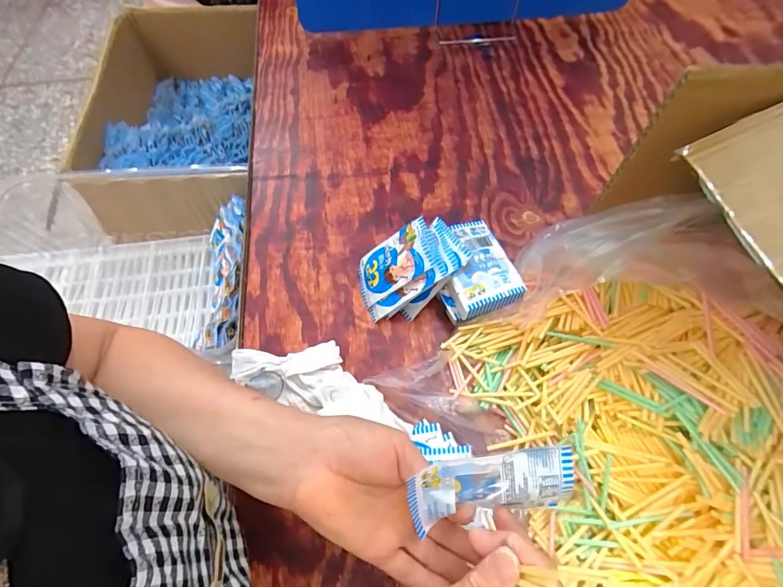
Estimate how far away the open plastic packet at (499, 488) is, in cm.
25.7
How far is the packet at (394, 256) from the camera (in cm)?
44.3
